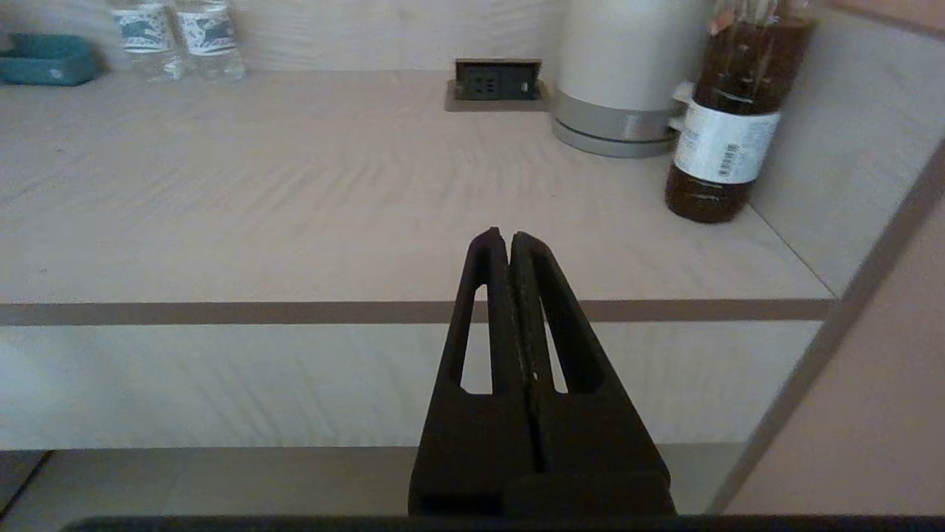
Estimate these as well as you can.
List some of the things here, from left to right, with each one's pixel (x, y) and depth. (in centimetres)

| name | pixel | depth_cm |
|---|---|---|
| teal plastic tray | [56, 60] | 62.6 |
| clear plastic water bottle | [145, 26] | 62.1 |
| clear plastic water bottle | [206, 26] | 61.4 |
| black power outlet box | [476, 79] | 60.3 |
| dark brown bottle | [753, 57] | 29.7 |

